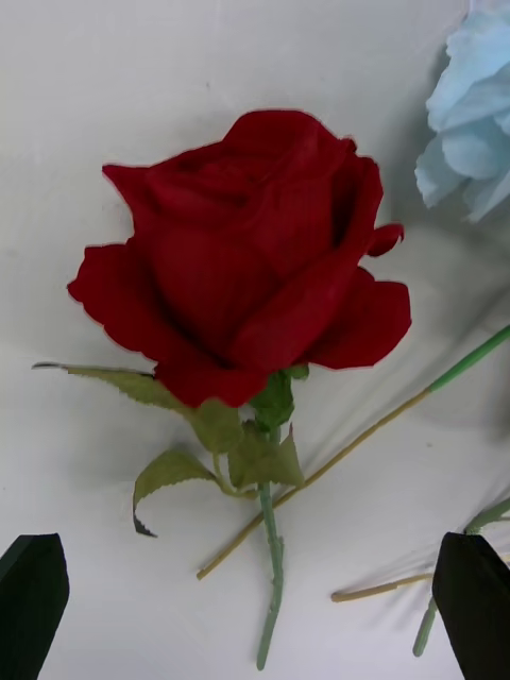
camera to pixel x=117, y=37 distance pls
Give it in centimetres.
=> 11.7 centimetres
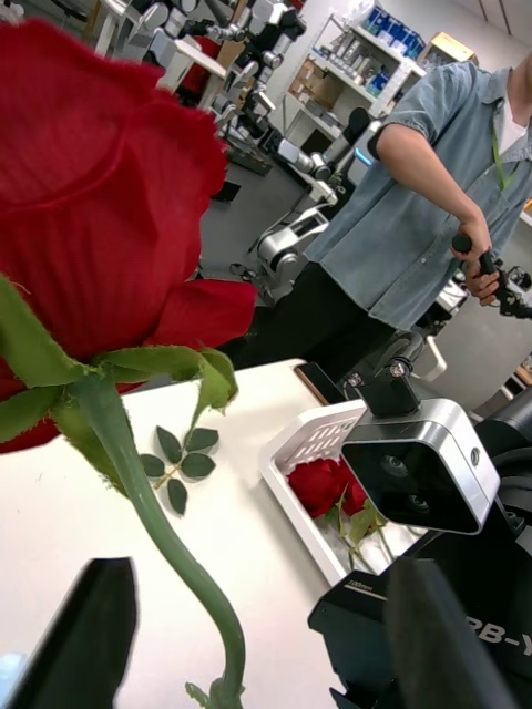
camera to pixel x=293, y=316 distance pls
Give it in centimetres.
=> 124.7 centimetres
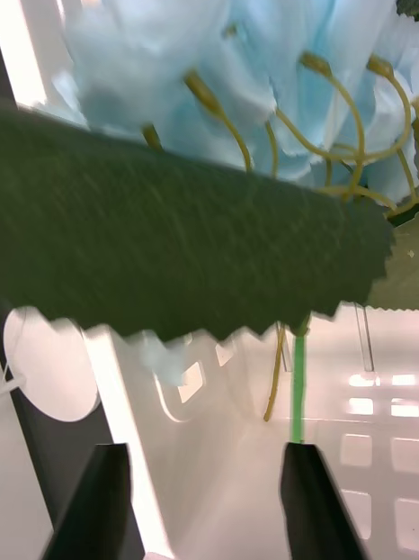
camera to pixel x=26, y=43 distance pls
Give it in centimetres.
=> 13.2 centimetres
